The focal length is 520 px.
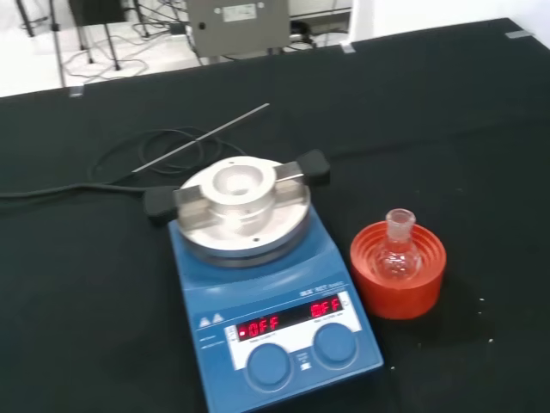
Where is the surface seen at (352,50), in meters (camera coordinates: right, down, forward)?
(0.139, -0.291, 0.976)

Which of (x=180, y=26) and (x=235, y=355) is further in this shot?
(x=180, y=26)

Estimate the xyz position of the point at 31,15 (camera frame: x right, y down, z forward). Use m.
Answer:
(-1.384, -1.078, 2.980)

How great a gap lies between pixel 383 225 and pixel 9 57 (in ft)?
8.864

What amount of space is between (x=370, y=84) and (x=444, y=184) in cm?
27.1

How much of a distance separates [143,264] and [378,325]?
0.275m

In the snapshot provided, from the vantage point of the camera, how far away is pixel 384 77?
897 mm

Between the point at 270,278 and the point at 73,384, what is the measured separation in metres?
0.212

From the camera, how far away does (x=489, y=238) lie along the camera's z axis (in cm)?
60.9

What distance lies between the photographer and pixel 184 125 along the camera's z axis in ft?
2.711

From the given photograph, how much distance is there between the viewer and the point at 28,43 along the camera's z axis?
278.7 cm

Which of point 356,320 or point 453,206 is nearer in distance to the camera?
point 356,320

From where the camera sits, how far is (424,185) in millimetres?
684

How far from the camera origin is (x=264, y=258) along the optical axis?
51.4cm

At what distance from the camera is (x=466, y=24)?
102.5cm

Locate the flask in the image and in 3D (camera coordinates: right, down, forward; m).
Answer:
[397, 251], at (0.119, 0.044, 0.524)

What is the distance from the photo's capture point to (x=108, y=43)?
261.0 cm

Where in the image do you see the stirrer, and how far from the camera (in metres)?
[267,301], 0.496 metres
